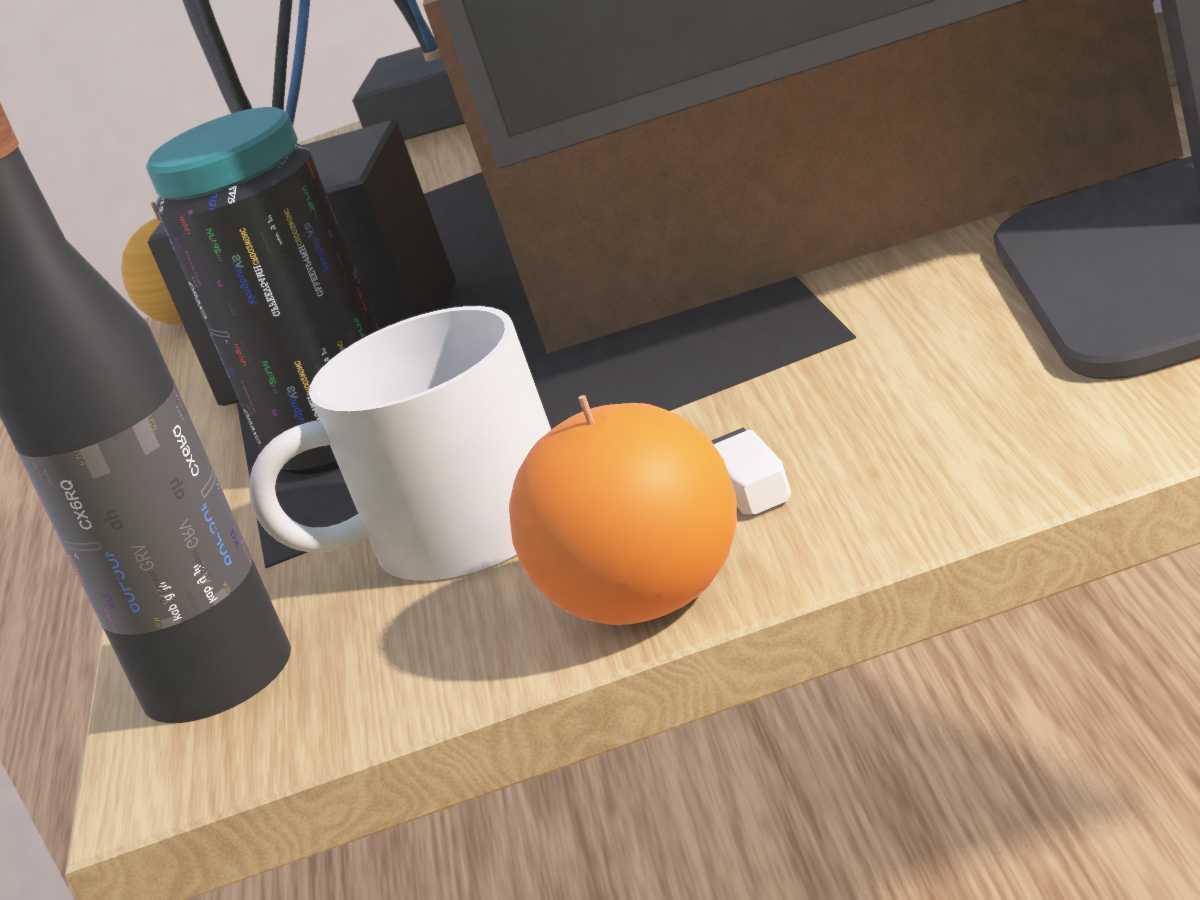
What's the distance to the mug at column 418, row 446 from the camera position (mm)? 791
Compute the norm of the vector from the mug at column 418, row 446 to the spot at column 741, row 810. (in mm) 1040
is the spot at column 437, row 779 more distant from the lens than the jar at column 262, row 264
Return a boolean. False
does the spot at column 439, row 360 sit closer to the lens than the spot at column 39, row 323 does
Return a boolean. False
Which is closer to where the photo was taken from, the plug at column 753, row 471 or the spot at column 741, row 810? plug at column 753, row 471
what depth is the spot at column 153, row 357 at
(in mm) 747
At what distance from the camera does the spot at column 643, row 520 appear (mm)? 703
